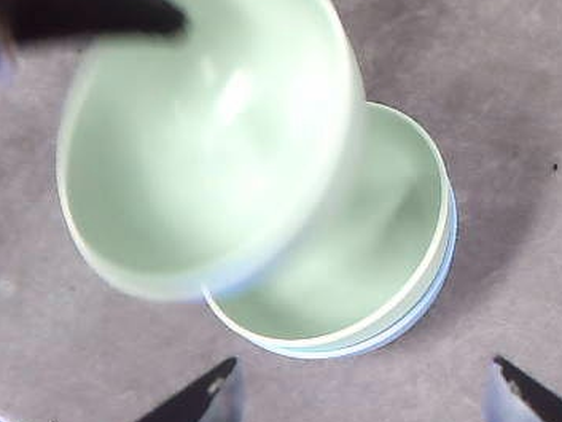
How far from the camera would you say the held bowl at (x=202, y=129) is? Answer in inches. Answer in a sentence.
Relative to the camera, the held bowl at (x=202, y=129) sits at a depth of 13.2 inches.
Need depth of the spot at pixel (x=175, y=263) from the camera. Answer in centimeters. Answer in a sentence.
From the lens, the spot at pixel (x=175, y=263) is about 29.9 centimeters away.
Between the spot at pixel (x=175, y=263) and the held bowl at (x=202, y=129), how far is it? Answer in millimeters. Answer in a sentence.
A string stretched from the held bowl at (x=202, y=129) to the spot at pixel (x=175, y=263) would measure 70 millimeters.
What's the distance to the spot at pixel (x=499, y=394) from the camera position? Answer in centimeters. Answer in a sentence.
The spot at pixel (x=499, y=394) has a depth from the camera of 11.8 centimeters.
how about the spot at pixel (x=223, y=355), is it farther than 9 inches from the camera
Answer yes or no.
Yes.
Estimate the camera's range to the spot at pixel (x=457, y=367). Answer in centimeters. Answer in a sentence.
The distance from the camera to the spot at pixel (x=457, y=367) is 36.7 centimeters.
